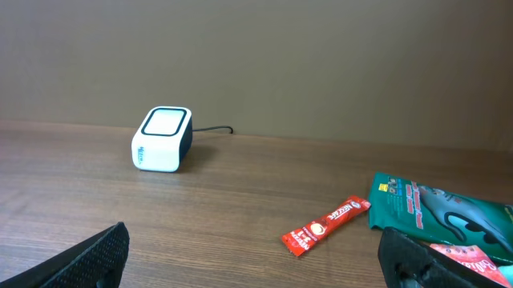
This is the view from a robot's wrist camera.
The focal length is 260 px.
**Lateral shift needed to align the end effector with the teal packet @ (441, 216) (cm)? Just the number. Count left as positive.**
-26.1

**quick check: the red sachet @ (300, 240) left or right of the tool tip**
right

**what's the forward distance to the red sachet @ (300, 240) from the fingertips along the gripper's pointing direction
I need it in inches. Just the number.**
7.0

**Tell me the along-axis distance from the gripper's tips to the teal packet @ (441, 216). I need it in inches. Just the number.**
8.5

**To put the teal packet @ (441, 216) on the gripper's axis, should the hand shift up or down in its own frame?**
down

